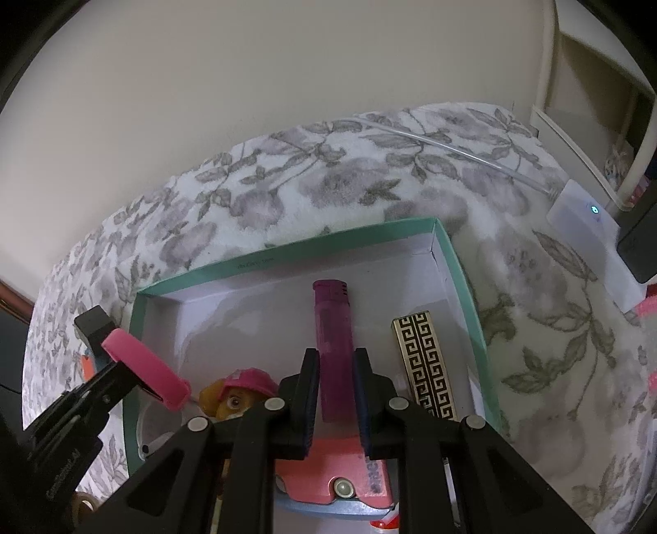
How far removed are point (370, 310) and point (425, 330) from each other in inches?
1.47

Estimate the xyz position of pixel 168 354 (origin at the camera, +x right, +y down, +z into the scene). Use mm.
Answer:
(-130, 52, 166)

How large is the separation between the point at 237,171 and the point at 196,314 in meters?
0.171

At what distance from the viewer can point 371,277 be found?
15.6 centimetres

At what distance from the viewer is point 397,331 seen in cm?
12.5

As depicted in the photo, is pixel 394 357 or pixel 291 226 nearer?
pixel 394 357

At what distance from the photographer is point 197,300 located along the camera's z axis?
0.179 m

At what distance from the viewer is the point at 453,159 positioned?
19.1 centimetres

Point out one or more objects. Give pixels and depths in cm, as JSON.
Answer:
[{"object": "toy pup", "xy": [242, 390], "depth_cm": 10.8}, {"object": "purple lighter", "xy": [331, 312], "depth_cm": 14.3}, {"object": "gold patterned lighter", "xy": [423, 362], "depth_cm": 11.5}]

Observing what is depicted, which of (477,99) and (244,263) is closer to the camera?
(244,263)

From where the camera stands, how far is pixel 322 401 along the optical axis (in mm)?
121

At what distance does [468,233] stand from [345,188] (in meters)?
0.104

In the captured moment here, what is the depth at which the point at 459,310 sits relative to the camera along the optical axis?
0.124m

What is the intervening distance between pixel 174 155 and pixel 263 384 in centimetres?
36.3

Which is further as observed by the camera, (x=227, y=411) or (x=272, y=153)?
(x=272, y=153)

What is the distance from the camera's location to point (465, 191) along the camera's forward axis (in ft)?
0.569

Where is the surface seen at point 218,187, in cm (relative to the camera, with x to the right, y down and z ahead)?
(-12.7, -11.3, 24.5)

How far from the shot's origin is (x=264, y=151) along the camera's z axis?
25.4cm
